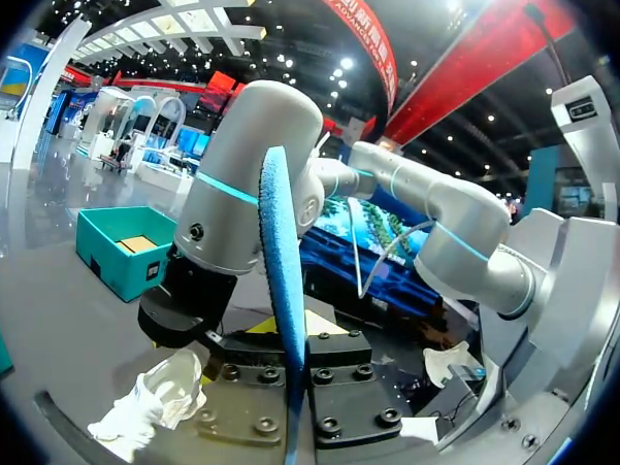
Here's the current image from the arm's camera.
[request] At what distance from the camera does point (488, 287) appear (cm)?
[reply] 25.7 cm.
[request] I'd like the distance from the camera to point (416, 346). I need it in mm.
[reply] 2455 mm.
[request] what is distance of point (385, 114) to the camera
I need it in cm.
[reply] 487.7 cm.
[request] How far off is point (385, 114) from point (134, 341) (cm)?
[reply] 610.7 cm.
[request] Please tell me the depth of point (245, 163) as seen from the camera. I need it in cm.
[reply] 16.7 cm.
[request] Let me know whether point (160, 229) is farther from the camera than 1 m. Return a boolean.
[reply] False
